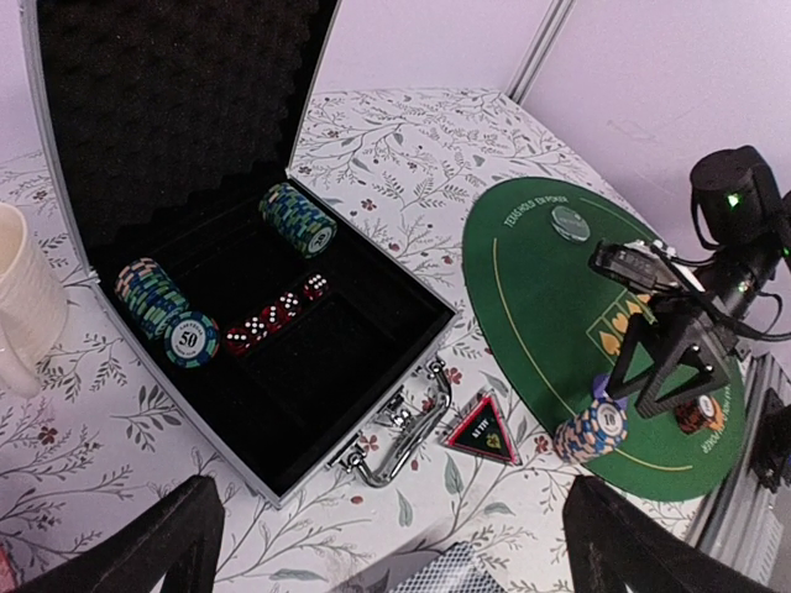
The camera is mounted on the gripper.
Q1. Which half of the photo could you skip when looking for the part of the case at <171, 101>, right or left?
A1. Right.

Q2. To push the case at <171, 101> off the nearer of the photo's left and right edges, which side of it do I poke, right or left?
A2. Right.

